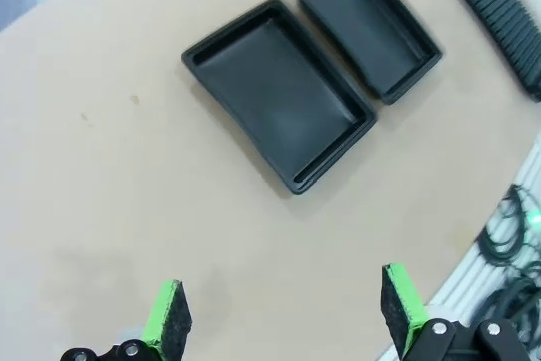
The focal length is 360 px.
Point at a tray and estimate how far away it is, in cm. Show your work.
Location: (263, 66)
Opposite edges: (227, 25), (338, 157)
Size in the image = √((338 − 227)² + (157 − 25)²) = 172 px
Physical size ≈ 18.8 cm
Depth = focal length × physical size ÷ size in the image = 360 × 18.8 ÷ 172 = 39.3 cm
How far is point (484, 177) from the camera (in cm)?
48.9
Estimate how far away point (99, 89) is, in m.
0.342
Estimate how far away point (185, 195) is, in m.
0.356
